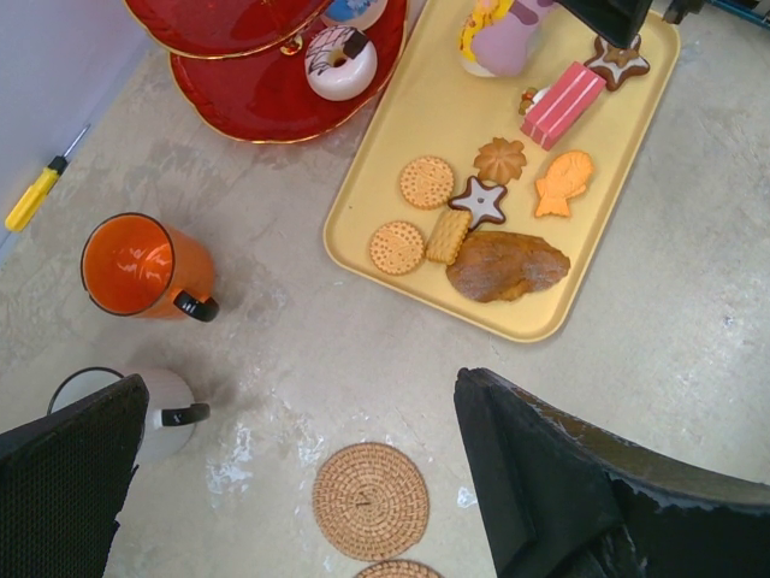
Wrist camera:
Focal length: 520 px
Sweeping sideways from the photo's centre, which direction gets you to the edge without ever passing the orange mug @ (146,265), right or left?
right
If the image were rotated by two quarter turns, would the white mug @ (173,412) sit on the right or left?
right
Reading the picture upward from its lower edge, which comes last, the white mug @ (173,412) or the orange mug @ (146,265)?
the orange mug
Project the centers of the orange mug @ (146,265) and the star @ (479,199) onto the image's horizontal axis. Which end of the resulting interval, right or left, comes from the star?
right
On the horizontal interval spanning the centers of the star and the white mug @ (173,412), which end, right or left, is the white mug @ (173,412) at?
left
